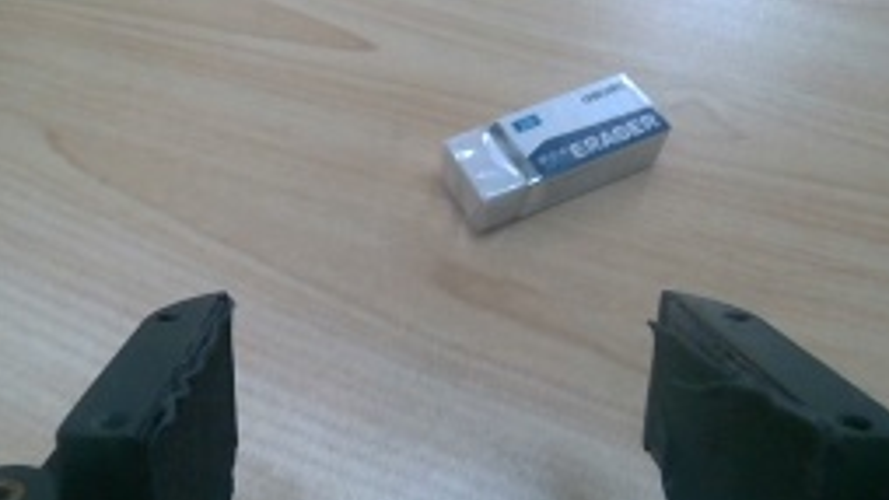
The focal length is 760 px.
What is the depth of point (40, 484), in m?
0.07
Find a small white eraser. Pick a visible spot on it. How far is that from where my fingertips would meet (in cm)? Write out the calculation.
Where the fingertips would meet: pixel (436, 347), depth ≈ 11.2 cm
Small white eraser: pixel (582, 138), depth ≈ 14.8 cm
Forward = object depth − fingertip depth = 14.8 − 11.2 = 3.6 cm
Right of the fingertips ≈ 3.1 cm
Down from the fingertips ≈ -3.9 cm
Straight-line distance = √(forward² + right² + down²) = √(3.6² + 3.1² + (-3.9)²) = 6.1 cm
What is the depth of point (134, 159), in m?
0.16
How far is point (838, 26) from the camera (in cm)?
18.0
